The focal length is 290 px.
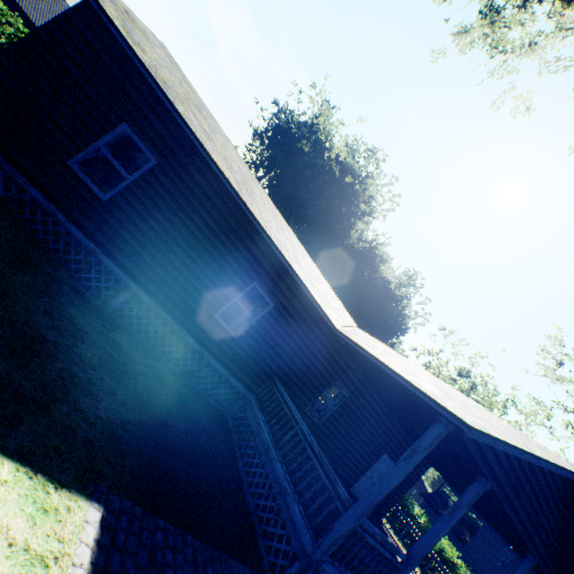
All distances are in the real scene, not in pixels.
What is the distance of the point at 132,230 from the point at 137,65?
3.47m

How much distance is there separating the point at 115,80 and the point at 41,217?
3.53m

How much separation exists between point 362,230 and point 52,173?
135ft

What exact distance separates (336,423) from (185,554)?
26.2ft

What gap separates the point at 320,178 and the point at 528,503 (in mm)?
29537

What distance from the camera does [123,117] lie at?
21.8 ft

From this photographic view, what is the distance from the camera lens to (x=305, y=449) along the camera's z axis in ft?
35.5

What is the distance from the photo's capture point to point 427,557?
20.2 meters

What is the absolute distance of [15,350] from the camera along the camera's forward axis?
4.24 m

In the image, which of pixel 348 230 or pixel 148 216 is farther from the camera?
pixel 348 230

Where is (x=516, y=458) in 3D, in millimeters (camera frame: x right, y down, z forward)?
(5283, 3960, 6617)

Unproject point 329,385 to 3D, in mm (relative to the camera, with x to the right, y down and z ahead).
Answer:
(1577, 3636, 10625)

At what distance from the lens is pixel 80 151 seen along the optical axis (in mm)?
6504

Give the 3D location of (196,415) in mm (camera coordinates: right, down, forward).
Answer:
(-2413, 3446, 7684)

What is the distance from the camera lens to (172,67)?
29.6 feet

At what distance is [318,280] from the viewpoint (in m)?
12.1

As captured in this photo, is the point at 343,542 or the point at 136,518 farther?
the point at 343,542

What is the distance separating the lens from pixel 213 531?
4996mm

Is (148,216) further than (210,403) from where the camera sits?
No

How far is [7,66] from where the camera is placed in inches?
228

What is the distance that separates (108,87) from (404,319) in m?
45.0

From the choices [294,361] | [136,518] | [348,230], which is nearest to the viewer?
[136,518]

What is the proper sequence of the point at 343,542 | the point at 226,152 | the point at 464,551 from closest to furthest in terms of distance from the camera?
1. the point at 343,542
2. the point at 226,152
3. the point at 464,551
